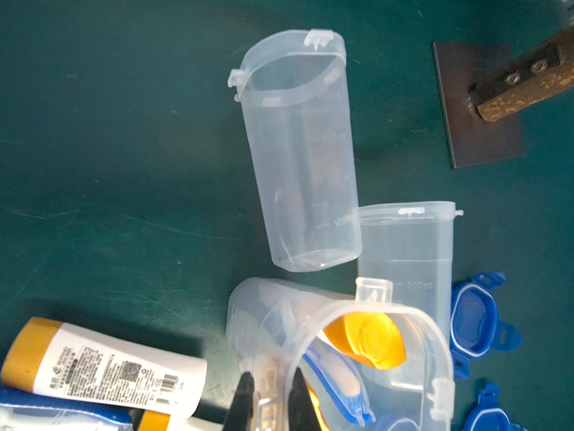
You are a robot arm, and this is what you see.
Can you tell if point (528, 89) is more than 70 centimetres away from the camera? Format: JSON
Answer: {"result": false}
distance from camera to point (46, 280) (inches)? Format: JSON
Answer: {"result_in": 6.1}
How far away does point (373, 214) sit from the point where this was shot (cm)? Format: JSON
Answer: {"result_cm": 20.0}
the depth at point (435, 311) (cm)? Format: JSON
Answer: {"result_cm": 19.8}
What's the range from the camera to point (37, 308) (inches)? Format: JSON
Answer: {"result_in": 5.9}
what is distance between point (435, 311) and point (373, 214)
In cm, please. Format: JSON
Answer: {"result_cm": 8.6}
